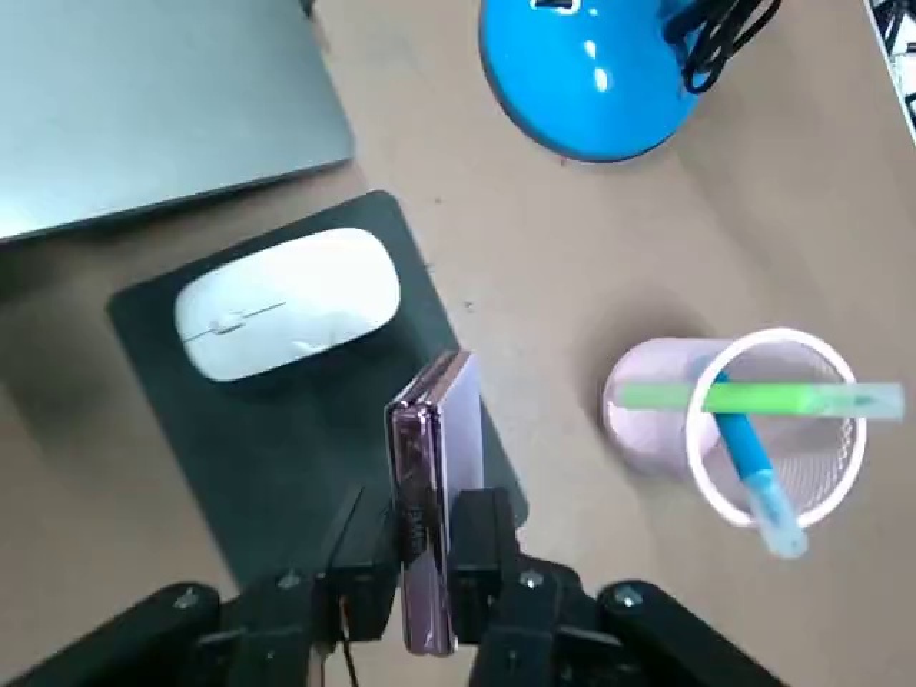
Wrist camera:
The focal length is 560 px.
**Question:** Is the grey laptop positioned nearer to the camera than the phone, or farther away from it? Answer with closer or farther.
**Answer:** farther

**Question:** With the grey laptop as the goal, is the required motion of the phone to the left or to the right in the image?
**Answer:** left

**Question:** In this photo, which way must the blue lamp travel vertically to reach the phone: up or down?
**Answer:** down

